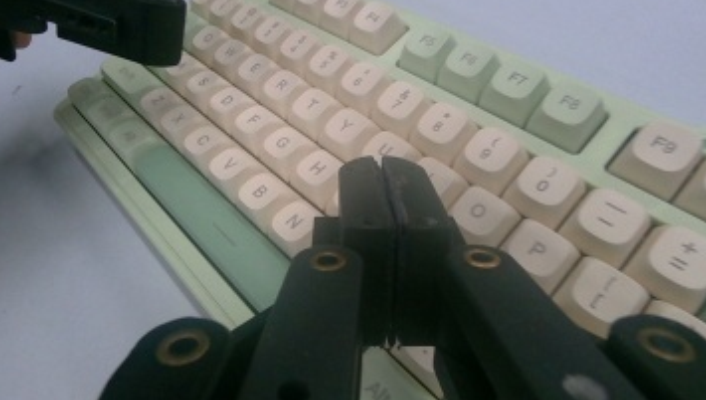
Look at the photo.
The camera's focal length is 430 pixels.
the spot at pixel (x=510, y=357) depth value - 2.0in.
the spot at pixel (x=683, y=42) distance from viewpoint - 7.5in.
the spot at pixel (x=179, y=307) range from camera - 6.4in.
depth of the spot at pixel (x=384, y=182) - 3.6in.
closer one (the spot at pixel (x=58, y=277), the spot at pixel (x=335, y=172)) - The spot at pixel (x=335, y=172).
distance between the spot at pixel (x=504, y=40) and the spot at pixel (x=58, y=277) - 9.1in.
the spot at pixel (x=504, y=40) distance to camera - 8.4in.
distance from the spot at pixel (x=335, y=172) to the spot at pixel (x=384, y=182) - 2.2in.
